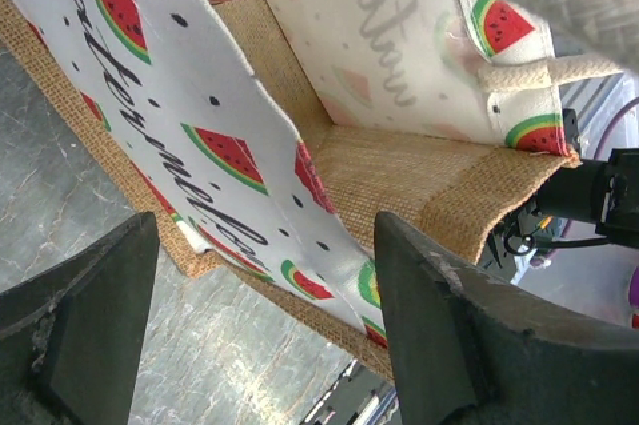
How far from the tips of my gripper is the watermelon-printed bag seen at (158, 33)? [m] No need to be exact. roughly 0.06 m
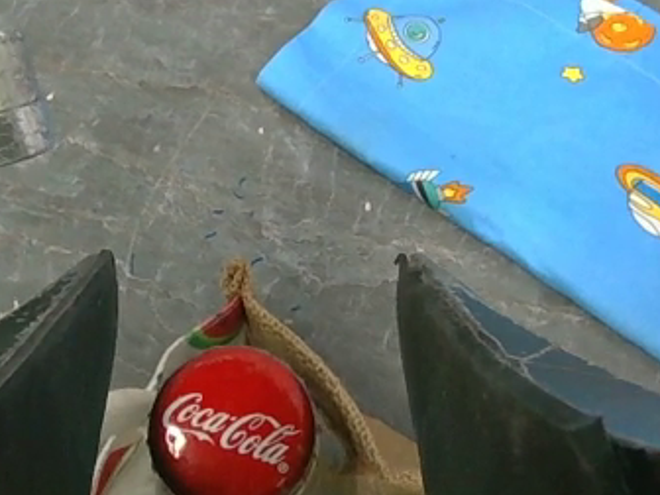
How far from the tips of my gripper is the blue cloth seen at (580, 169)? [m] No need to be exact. roughly 0.30 m
